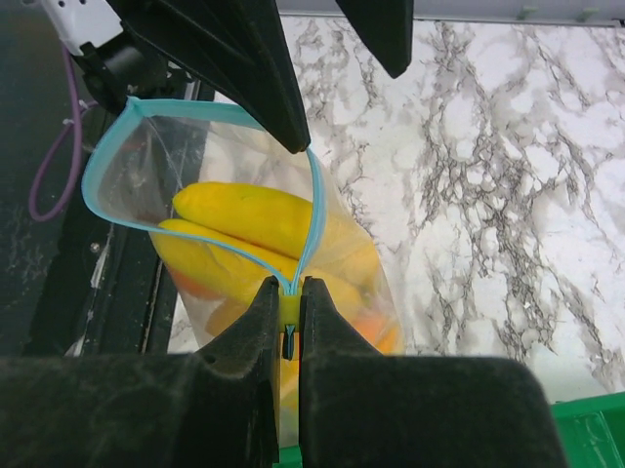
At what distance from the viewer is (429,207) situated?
48.2 cm

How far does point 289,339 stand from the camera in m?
0.13

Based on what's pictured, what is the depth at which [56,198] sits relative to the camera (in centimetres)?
48.3

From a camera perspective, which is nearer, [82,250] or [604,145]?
[82,250]

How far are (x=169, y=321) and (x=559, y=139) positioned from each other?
559 millimetres

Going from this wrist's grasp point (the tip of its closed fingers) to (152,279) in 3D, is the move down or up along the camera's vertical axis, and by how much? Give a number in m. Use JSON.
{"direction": "down", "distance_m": 0.030}

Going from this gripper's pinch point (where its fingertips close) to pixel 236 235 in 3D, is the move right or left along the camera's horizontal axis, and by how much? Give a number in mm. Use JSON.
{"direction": "left", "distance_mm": 38}

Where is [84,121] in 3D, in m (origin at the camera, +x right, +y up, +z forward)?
(-0.325, 0.162, 0.532)

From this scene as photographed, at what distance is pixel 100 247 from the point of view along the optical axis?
0.46 meters

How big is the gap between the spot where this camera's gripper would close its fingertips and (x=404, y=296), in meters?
0.31

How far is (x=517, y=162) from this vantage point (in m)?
0.51

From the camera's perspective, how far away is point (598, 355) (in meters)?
0.41

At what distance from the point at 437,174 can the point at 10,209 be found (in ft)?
1.79

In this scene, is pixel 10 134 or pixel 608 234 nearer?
pixel 608 234

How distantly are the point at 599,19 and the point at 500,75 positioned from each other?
25.8cm

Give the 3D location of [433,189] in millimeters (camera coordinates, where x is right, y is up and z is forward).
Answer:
(151, 61, 492)

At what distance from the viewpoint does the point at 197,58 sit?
0.459 ft

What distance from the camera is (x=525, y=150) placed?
516 mm

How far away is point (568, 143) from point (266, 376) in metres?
0.59

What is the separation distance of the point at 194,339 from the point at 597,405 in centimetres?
39.3

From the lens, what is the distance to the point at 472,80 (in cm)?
56.5

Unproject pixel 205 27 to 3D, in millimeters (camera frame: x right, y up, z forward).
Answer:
(-37, 71, 128)

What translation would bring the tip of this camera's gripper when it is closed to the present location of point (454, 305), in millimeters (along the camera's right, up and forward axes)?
(163, -59, 284)

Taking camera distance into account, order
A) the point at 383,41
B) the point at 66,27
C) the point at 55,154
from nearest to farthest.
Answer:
the point at 383,41 < the point at 66,27 < the point at 55,154

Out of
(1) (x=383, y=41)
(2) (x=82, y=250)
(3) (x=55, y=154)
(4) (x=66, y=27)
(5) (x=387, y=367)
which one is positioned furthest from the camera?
(3) (x=55, y=154)

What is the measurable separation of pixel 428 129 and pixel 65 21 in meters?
0.43

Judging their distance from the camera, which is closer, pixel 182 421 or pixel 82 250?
pixel 182 421
